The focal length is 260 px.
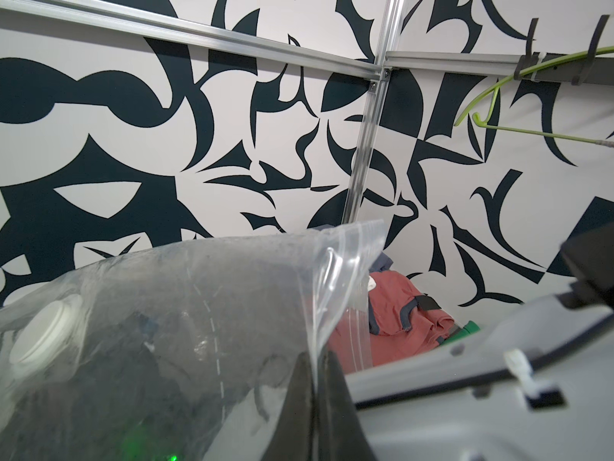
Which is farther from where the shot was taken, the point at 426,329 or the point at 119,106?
the point at 426,329

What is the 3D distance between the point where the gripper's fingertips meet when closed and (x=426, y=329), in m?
0.461

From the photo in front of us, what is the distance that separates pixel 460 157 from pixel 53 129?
29.18 inches

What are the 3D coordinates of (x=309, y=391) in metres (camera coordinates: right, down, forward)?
(0.001, 0.044, 0.076)

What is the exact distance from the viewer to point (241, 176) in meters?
0.592

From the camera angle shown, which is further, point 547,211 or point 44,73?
point 547,211

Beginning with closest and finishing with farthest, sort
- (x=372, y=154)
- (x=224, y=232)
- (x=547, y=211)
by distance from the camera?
(x=547, y=211) → (x=224, y=232) → (x=372, y=154)

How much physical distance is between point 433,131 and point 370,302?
1.335ft

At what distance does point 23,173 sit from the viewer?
386 millimetres

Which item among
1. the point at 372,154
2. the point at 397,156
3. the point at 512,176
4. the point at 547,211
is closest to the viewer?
the point at 547,211

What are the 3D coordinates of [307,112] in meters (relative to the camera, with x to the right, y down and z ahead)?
(0.001, -0.270, 0.620)

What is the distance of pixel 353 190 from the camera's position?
82.0 centimetres

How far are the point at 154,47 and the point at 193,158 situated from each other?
17.6cm

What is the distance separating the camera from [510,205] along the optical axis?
19.70 inches

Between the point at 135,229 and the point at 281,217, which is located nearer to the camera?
the point at 135,229

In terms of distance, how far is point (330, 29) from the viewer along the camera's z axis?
554mm

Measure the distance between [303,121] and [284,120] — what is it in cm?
5.5

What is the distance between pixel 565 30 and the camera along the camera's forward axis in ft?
1.300

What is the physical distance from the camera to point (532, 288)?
49.2cm

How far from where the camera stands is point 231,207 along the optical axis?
61.0 cm

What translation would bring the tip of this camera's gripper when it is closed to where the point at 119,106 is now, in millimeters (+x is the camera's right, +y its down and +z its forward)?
(-304, -235, 318)

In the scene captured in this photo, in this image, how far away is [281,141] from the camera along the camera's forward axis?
0.614 meters

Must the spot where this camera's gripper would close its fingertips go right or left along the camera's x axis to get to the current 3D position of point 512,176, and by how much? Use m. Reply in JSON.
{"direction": "right", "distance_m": 0.397}

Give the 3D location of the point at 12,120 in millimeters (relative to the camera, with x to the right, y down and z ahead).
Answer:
(-406, -142, 357)

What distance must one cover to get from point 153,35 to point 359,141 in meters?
0.545

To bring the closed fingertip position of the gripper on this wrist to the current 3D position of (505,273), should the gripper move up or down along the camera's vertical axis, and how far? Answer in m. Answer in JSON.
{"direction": "down", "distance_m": 0.035}

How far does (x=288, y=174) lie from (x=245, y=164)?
0.396 feet
